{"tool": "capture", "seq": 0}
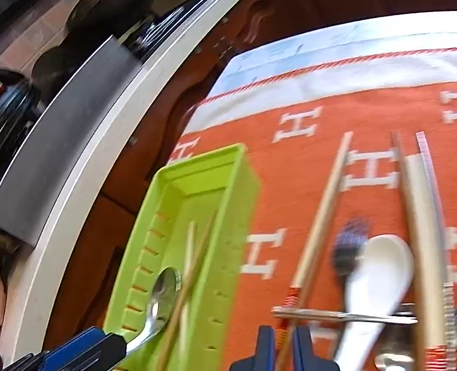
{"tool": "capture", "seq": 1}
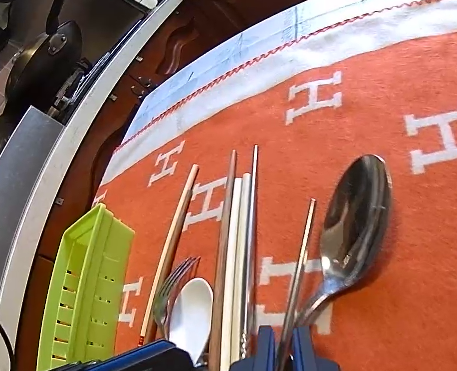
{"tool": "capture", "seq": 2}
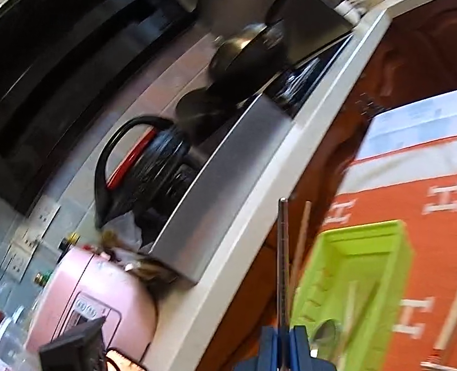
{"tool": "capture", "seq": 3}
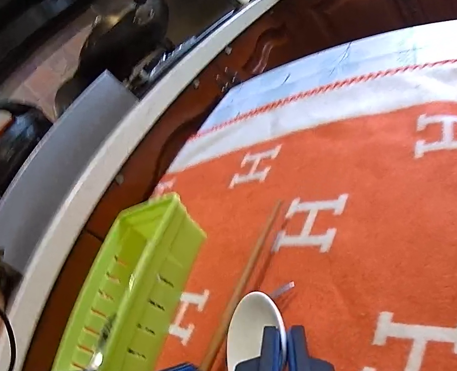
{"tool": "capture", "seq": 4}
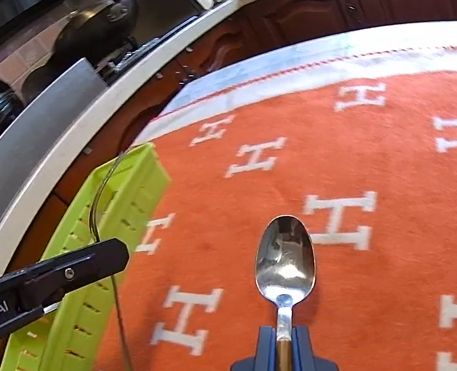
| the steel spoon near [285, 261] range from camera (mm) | 136 |
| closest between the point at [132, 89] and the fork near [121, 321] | fork near [121, 321] |
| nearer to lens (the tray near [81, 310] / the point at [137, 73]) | tray near [81, 310] |
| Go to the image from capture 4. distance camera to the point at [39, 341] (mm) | 249 |
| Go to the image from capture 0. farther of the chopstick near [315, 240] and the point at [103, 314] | point at [103, 314] |
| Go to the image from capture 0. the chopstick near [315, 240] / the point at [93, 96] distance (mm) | 411 |
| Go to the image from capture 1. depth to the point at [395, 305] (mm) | 109 |
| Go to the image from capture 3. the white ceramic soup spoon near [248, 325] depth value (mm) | 143 |
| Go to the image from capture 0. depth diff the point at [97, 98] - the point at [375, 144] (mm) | 209 |
